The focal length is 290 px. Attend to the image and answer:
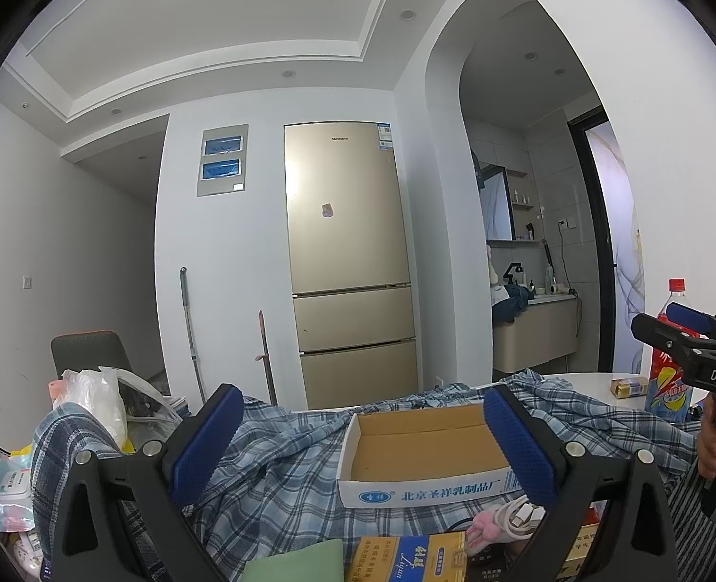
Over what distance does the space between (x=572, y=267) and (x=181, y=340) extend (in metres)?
2.810

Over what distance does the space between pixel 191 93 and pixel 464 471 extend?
2436mm

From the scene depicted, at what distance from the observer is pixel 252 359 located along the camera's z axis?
5.375 feet

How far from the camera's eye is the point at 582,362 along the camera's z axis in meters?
1.692

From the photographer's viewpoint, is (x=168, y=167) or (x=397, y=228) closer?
(x=397, y=228)

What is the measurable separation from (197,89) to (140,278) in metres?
2.409

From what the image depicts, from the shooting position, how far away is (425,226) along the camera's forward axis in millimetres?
1672

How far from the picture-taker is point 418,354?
1.861 meters

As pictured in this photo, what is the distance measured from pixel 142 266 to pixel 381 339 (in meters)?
3.276

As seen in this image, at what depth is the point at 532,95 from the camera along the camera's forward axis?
1523 millimetres

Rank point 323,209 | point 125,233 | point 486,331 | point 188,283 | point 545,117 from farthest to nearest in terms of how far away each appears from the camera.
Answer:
point 125,233 → point 545,117 → point 188,283 → point 486,331 → point 323,209

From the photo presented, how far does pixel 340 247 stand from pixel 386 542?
3.768 ft

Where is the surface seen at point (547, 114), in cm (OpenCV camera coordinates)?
(157.1, -150.5, 170.9)

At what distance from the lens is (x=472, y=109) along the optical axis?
6.063 feet

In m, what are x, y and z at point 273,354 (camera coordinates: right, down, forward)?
(-0.506, 0.374, 1.660)

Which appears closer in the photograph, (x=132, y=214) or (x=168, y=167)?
(x=168, y=167)

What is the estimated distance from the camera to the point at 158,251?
5.050 feet

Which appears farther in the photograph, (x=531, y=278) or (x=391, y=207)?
(x=531, y=278)

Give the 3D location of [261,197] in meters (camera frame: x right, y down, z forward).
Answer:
(-0.599, -0.581, 1.668)

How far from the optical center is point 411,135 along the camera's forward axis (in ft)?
5.541

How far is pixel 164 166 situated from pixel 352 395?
188.5cm

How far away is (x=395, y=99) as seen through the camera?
1850 mm

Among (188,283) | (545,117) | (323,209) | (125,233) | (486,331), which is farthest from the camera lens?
(125,233)
